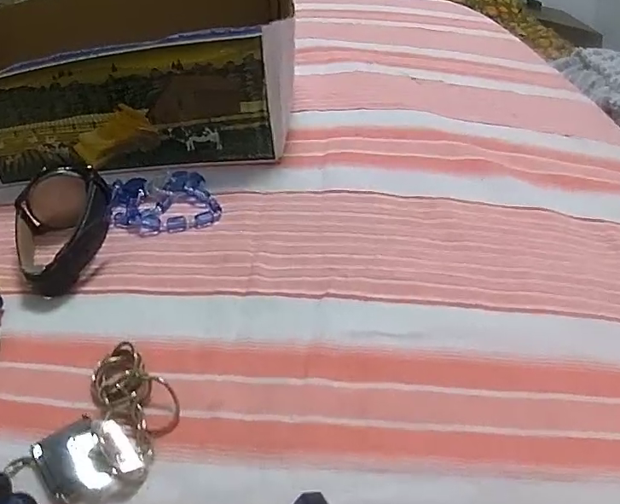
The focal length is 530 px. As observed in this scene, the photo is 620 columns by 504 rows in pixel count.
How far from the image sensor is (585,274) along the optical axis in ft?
0.769

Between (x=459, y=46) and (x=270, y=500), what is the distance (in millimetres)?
491

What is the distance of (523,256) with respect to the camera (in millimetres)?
242

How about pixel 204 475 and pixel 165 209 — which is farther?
pixel 165 209

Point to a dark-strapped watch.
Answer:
[62,231]

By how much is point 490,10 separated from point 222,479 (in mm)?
2014

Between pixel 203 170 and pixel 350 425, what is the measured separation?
178 millimetres

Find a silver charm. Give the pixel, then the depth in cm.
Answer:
(113,436), 15.1 cm

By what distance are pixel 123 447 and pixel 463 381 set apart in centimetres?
12.2

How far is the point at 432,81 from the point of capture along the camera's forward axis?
1.349 ft

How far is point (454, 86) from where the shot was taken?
0.406m

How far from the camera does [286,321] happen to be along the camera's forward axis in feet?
0.666

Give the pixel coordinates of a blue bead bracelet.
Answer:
[165,205]

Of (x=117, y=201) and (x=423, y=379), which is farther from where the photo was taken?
(x=117, y=201)

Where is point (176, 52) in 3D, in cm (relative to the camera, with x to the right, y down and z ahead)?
(-6.2, -10.6, 25.4)

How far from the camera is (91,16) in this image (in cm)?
39.4

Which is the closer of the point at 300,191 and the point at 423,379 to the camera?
the point at 423,379

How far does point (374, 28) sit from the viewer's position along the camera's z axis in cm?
53.9

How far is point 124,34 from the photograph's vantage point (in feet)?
1.344

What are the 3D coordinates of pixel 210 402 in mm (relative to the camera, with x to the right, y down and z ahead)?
(-34, 52, 172)
